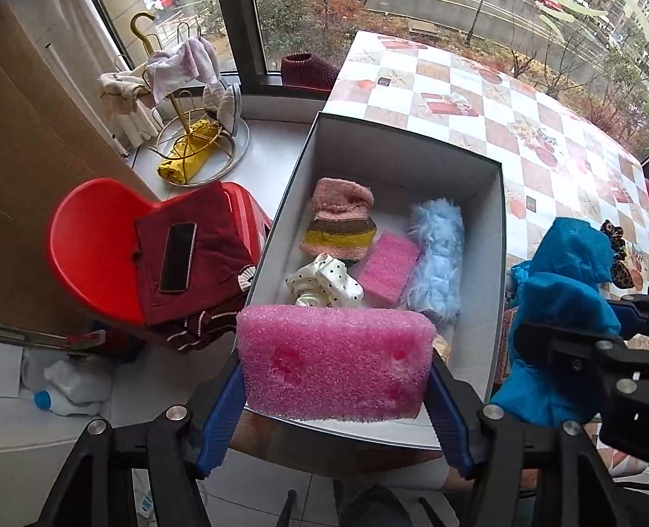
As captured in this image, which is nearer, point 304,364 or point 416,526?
point 304,364

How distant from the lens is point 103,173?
24.45 inches

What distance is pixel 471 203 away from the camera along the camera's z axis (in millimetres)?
337

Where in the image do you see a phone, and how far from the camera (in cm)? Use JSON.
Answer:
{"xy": [178, 263], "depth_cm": 58.6}

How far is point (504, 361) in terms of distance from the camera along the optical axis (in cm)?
22.7

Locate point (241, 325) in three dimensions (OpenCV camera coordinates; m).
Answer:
(-0.029, 0.022, 0.099)

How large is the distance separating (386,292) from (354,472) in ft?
0.646

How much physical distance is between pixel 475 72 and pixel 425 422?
61.8cm

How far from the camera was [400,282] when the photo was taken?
29.8cm

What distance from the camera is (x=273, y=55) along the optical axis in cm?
91.2

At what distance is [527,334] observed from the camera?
0.104 m

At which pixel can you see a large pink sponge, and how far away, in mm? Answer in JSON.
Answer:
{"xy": [335, 362], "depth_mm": 98}

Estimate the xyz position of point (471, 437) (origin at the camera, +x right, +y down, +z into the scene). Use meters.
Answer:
(0.040, 0.047, 0.063)

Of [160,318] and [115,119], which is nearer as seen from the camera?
[160,318]

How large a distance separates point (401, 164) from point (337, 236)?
12.0 centimetres

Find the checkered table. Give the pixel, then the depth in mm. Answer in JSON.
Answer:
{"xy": [510, 109], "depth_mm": 422}

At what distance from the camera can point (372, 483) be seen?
248 mm

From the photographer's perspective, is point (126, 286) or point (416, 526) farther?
point (416, 526)

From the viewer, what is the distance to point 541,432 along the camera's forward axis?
0.197ft

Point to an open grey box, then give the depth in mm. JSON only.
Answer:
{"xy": [496, 220], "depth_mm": 258}

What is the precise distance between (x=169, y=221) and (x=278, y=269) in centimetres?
47.0
